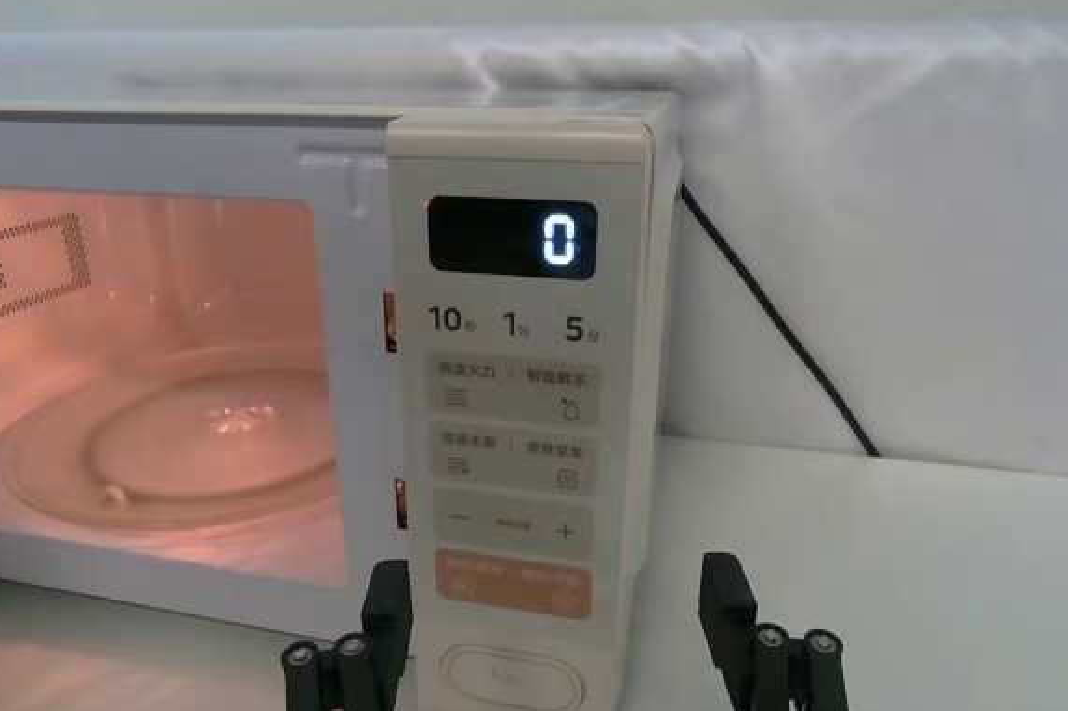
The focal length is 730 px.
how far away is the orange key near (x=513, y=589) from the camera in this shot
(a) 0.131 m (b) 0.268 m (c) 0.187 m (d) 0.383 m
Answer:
b
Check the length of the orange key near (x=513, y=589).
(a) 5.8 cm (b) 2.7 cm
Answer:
a
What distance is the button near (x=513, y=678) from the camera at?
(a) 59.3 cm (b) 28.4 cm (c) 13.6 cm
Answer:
b
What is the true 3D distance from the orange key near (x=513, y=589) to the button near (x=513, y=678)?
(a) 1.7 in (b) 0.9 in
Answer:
a
